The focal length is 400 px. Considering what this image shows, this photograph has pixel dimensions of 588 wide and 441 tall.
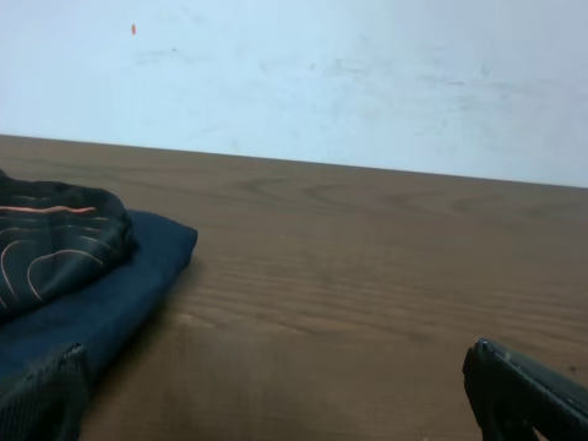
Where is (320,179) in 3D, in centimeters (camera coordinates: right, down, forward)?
(3.7, -5.8, 57.1)

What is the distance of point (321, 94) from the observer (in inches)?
22.23

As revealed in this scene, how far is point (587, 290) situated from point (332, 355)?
295 mm

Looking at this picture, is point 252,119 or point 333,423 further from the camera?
point 252,119

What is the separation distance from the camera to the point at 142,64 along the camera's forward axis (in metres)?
0.542

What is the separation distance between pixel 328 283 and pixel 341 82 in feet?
1.017

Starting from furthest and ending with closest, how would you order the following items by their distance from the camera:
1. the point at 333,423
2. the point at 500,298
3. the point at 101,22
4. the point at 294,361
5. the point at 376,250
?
the point at 101,22 > the point at 376,250 > the point at 500,298 > the point at 294,361 > the point at 333,423

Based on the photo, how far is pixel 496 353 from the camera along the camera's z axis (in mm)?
86

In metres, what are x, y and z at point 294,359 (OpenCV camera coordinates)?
(0.000, 0.105, 0.300)

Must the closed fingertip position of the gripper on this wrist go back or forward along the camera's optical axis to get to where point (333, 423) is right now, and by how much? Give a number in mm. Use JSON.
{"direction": "forward", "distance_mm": 166}

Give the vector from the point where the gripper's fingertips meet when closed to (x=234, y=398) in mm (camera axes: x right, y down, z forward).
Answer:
(-36, 86, 171)

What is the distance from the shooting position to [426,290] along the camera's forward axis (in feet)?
1.266

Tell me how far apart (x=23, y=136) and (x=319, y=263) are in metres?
0.507

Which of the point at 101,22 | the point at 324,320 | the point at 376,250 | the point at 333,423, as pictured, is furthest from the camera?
the point at 101,22

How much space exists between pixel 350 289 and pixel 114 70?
0.445 m

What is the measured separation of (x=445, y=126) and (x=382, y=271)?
0.298m

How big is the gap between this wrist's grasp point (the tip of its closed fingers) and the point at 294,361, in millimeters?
215

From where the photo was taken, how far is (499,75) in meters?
0.557

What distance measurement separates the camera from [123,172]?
20.65 inches

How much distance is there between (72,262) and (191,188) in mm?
286

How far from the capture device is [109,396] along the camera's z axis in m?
0.255

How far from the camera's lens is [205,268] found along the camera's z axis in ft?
1.233

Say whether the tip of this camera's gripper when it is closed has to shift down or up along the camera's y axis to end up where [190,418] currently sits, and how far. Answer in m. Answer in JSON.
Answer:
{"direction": "down", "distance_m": 0.093}

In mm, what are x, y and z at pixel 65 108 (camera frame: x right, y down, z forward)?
(-337, -165, 570)

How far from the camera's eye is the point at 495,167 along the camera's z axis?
24.68 inches

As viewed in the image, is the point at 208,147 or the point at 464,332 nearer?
the point at 464,332

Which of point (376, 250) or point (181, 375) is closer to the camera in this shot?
point (181, 375)
